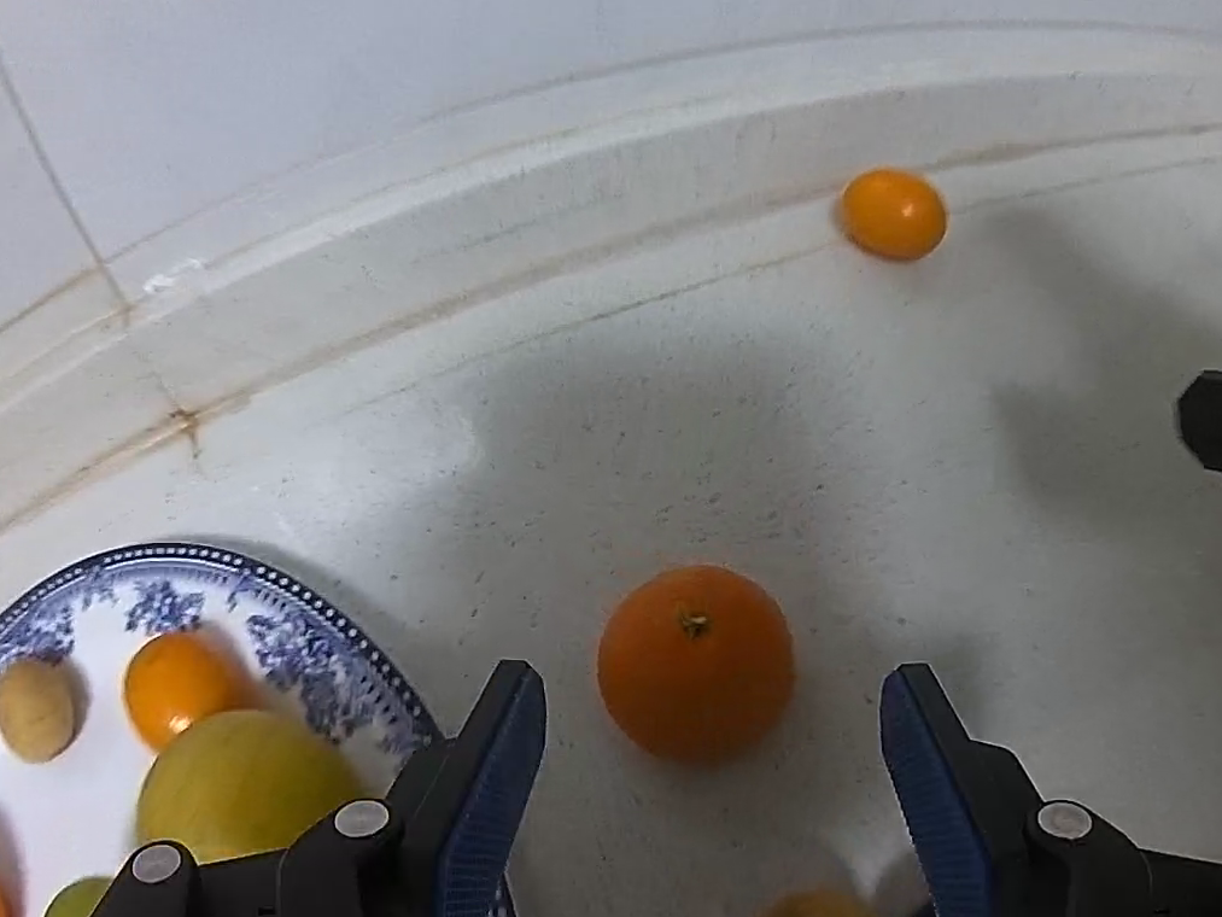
[request] To bring the orange fruit at (697, 658) toward the large orange at (181, 679), should the gripper drag it leftward in the image?
[reply] yes
[request] If the large orange at (181, 679) were pushed sideways toward the image's nearest edge, would it go left or right?
[reply] left
[request] Which way, right or left, should you tell someone standing in front of the camera and facing it to turn so the blue-patterned plate at (309, 641) is straight ahead?
[reply] right
